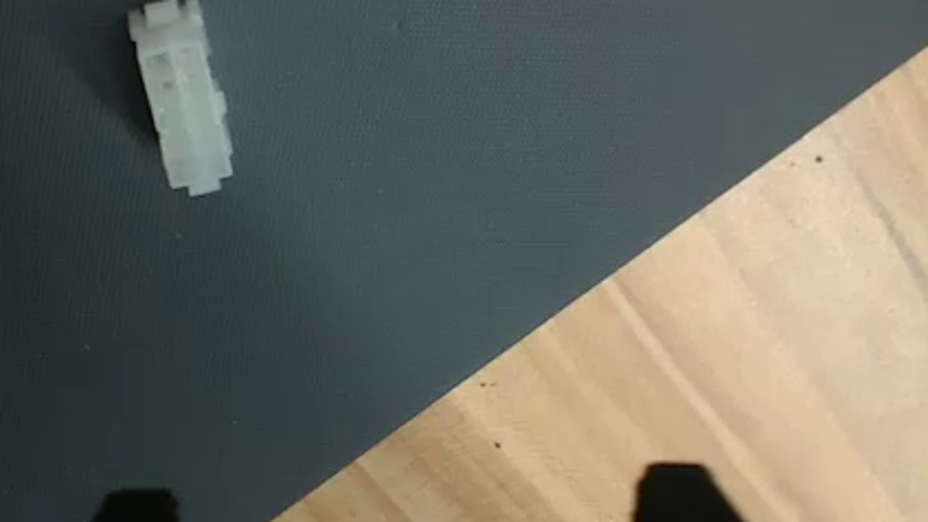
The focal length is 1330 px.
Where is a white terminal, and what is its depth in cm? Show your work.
Location: (165, 27)
Edge pixels: (160, 1), (209, 192)
Size in the image = √((209 - 160)² + (192 - 1)²) = 197 px
True size ≈ 3.0 cm
Distance from the camera = focal length · true size / size in the image = 1330 · 3.0 / 197 = 20.3 cm
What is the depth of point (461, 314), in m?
0.243
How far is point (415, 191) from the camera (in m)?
0.233
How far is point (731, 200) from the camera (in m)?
0.243
